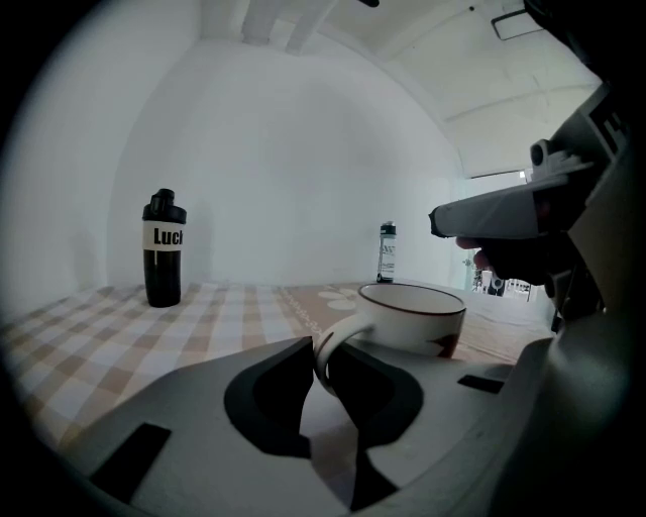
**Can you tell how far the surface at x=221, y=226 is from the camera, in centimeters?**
38.9 centimeters

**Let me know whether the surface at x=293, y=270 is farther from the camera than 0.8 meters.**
no

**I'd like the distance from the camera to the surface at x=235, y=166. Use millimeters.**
389 millimeters

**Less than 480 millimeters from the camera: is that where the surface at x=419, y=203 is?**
no

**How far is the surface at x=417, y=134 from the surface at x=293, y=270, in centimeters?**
134.5 centimeters

